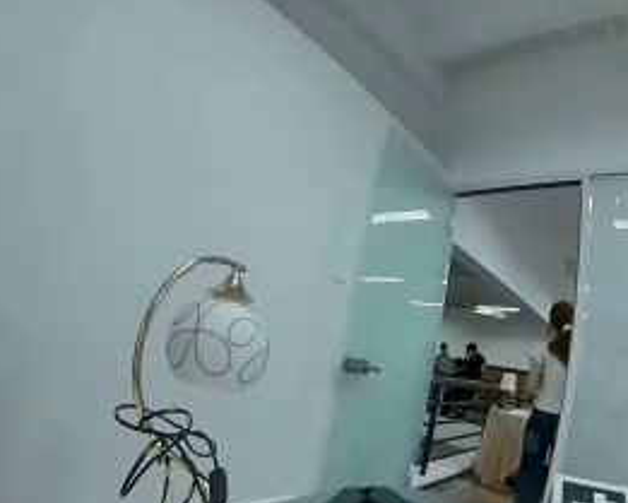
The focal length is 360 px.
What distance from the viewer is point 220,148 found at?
4.584 feet

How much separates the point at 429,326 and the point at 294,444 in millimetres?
1194

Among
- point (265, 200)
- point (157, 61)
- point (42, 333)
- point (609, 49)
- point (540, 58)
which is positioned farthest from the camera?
point (540, 58)

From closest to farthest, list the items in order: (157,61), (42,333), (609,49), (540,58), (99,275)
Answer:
(42,333), (99,275), (157,61), (609,49), (540,58)

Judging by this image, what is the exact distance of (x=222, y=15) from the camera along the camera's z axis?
1428 mm

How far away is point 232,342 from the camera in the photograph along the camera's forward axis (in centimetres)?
41.8

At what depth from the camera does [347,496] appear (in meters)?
0.088

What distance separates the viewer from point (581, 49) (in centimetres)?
212.7

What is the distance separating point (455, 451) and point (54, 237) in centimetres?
390.2

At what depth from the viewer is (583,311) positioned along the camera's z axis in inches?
65.39

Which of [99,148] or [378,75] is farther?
[378,75]

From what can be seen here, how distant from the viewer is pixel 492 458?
2933mm

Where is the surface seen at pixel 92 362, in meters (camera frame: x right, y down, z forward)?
(-0.703, 0.322, 1.036)

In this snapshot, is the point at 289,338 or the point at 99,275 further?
the point at 289,338

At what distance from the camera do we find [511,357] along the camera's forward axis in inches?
134.78

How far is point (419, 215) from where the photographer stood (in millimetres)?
2241

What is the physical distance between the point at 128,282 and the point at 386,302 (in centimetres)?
132.9

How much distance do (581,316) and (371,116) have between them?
63.88 inches

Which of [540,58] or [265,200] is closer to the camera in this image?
[265,200]

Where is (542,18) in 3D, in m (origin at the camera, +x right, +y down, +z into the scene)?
(1.503, -1.697, 2.082)

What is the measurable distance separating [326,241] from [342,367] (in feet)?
2.024

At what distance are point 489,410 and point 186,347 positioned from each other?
11.831 ft

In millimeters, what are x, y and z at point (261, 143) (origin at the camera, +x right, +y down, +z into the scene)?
(-221, -450, 1521)
